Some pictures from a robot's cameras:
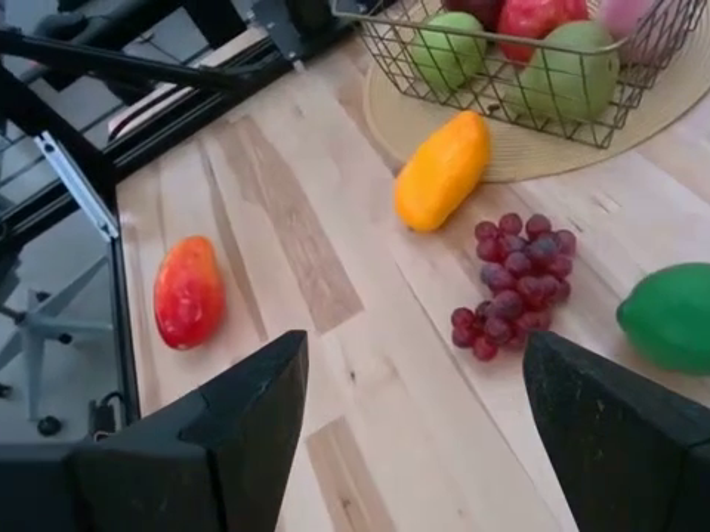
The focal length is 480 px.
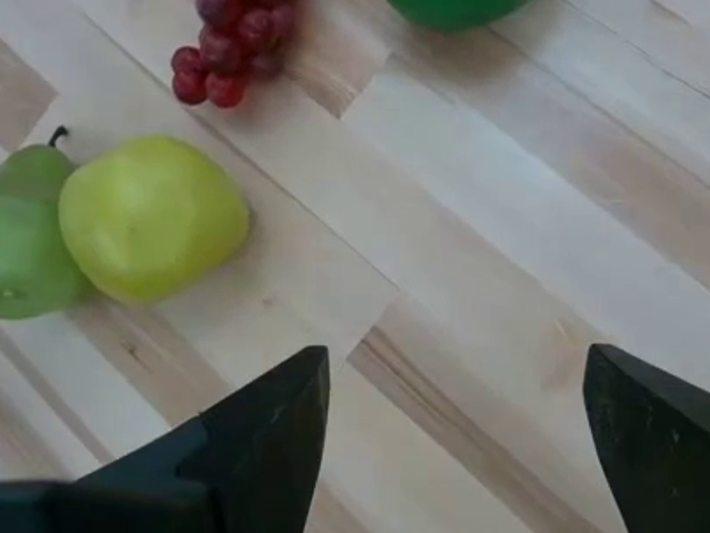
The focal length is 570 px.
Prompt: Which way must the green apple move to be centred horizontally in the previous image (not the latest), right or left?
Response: Left.

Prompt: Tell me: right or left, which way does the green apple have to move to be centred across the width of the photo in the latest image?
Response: Right.

